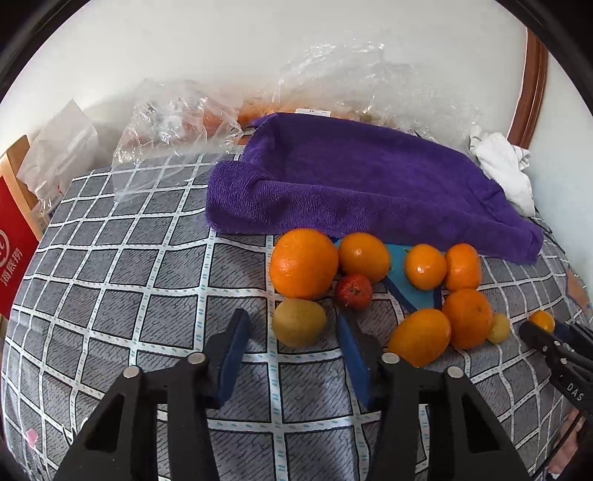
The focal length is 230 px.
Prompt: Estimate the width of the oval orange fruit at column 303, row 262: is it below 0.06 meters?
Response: yes

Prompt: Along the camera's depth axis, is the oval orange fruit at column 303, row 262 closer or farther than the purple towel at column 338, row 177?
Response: closer

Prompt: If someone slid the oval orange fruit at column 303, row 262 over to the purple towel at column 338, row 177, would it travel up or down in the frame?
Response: up

